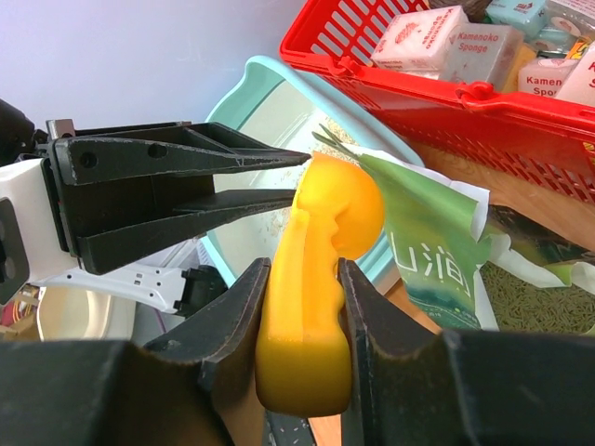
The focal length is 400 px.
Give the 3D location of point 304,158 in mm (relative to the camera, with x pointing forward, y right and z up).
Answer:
(225, 4, 36)

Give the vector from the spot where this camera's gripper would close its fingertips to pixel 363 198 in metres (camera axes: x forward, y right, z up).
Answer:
(0.053, 0.037, 0.030)

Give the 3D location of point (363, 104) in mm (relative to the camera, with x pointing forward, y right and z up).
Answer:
(534, 90, 159)

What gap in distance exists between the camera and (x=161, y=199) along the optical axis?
23.1 centimetres

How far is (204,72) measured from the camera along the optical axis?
72.0 centimetres

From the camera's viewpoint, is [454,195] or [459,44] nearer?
[454,195]

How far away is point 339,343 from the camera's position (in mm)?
102

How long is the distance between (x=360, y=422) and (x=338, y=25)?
524mm

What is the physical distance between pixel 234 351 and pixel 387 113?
490mm

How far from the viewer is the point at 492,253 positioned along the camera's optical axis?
22.7 cm

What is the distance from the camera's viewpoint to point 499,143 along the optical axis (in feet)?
1.212

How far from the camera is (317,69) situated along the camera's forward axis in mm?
431

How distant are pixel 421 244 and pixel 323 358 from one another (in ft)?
0.742

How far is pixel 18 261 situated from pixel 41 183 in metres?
0.040

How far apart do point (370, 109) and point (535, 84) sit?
0.678ft

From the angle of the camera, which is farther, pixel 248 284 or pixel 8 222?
pixel 8 222

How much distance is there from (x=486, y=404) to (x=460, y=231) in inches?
8.30

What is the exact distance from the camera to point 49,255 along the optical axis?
19.5 centimetres

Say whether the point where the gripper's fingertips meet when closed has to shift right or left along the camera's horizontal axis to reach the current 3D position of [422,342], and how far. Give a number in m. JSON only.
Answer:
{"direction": "right", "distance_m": 0.027}

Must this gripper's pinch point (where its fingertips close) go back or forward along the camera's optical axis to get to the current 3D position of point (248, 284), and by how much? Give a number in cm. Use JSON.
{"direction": "back", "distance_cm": 3.6}

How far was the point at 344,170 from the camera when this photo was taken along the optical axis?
8.14 inches

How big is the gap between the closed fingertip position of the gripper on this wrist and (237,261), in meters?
0.515

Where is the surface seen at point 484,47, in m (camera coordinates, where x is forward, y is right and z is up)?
(0.406, 0.194, 0.181)

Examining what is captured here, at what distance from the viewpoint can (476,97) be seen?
0.269m

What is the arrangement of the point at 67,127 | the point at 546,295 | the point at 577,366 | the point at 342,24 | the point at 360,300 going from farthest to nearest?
the point at 342,24 → the point at 546,295 → the point at 67,127 → the point at 360,300 → the point at 577,366

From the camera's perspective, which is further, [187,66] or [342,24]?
[187,66]

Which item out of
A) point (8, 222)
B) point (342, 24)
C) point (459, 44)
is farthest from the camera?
point (342, 24)
